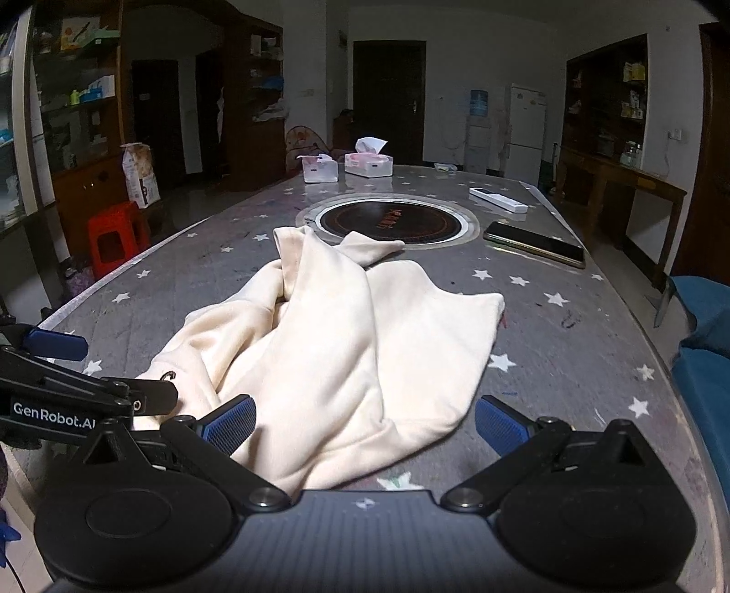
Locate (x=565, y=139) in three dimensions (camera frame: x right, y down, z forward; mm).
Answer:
(2755, -2415, 3568)

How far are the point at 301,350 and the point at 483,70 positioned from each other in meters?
5.03

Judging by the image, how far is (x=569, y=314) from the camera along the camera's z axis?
1.023ft

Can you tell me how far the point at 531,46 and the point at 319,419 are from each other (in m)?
5.30

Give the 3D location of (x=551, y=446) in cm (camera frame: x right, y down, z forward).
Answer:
(4.6, 3.2, 7.0)

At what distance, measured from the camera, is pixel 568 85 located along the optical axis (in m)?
3.19

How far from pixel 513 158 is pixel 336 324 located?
457.2 centimetres

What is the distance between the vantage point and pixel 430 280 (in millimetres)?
333

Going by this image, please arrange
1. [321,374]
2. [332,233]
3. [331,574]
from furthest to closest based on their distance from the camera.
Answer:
1. [332,233]
2. [321,374]
3. [331,574]

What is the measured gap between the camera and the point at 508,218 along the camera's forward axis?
58.9cm

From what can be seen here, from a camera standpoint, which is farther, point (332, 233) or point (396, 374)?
point (332, 233)

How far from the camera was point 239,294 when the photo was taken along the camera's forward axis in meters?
0.26

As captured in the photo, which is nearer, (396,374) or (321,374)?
(321,374)

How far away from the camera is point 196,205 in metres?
3.21

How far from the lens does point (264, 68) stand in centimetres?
311.8

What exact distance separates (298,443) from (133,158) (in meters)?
2.30

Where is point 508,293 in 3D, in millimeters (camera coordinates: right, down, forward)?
(157, -25, 346)

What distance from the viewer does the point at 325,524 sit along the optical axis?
4.9 cm

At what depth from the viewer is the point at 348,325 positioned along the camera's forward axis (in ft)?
0.75

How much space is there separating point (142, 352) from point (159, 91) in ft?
17.00

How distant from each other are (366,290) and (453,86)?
4.91 m

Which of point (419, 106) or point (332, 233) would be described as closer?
point (332, 233)

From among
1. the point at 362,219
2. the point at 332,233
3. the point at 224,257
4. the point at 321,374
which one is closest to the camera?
the point at 321,374
